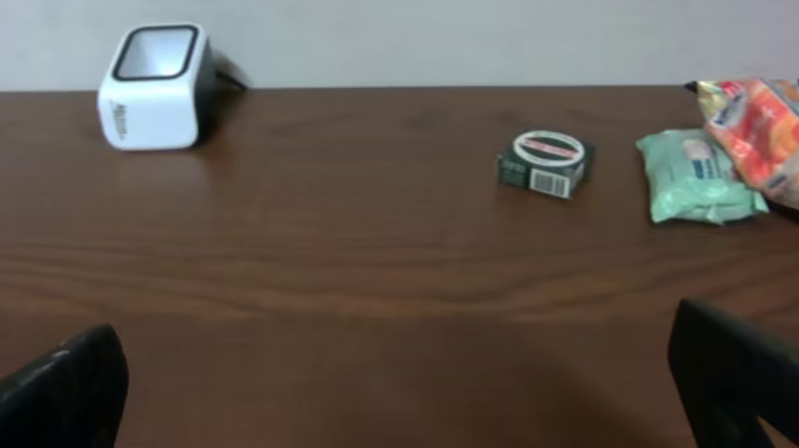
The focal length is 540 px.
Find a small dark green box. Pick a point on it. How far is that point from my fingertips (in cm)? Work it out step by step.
Where the fingertips would meet: pixel (381, 361), depth ≈ 9.5 cm
Small dark green box: pixel (543, 161), depth ≈ 42.8 cm
Forward = object depth − fingertip depth = 42.8 − 9.5 = 33.3 cm
Right of the fingertips ≈ 12.8 cm
Down from the fingertips ≈ -3.8 cm
Distance = √(forward² + right² + down²) = √(33.3² + 12.8² + (-3.8)²) = 35.9 cm
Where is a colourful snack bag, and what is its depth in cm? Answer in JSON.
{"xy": [775, 144], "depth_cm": 35.8}
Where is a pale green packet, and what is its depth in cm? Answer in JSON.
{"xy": [697, 189], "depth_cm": 37.8}
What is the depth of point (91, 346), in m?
0.086
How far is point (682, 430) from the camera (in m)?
0.257
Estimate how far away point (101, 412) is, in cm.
8.6
